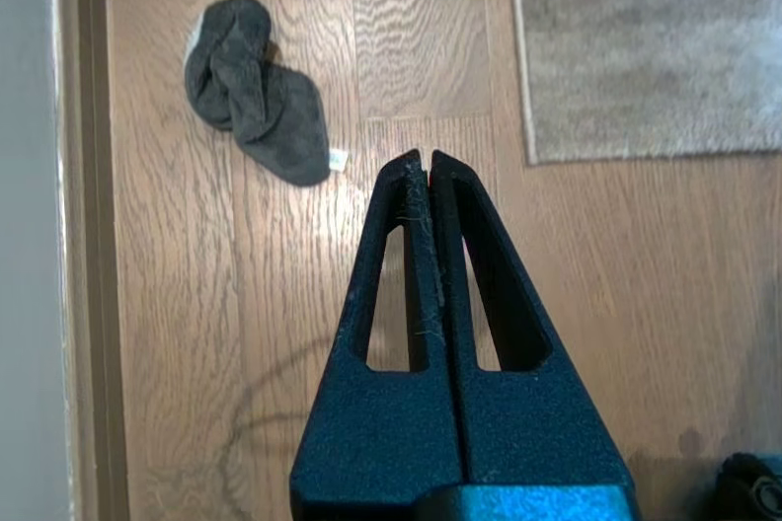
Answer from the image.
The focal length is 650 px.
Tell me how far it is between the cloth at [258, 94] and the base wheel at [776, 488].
~494mm
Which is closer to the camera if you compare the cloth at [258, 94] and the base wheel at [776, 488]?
the base wheel
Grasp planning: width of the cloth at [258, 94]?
~98mm
